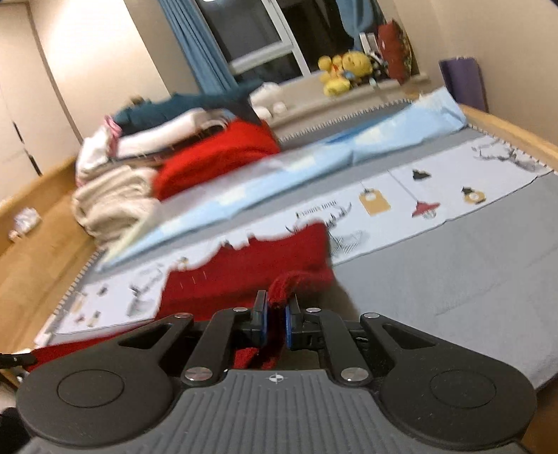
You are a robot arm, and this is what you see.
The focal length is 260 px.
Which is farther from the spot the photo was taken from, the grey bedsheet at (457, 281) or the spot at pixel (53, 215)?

The spot at pixel (53, 215).

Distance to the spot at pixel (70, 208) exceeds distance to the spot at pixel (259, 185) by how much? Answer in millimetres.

About 200 mm.

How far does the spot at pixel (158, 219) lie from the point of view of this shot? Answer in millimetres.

About 1070 mm.

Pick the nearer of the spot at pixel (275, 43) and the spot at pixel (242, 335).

The spot at pixel (242, 335).

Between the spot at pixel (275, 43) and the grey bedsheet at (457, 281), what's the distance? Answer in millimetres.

About 2269 mm.

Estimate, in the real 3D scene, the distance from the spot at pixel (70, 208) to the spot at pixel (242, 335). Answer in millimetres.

About 1638 mm.

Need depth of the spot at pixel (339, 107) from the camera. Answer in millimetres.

About 1373 mm.

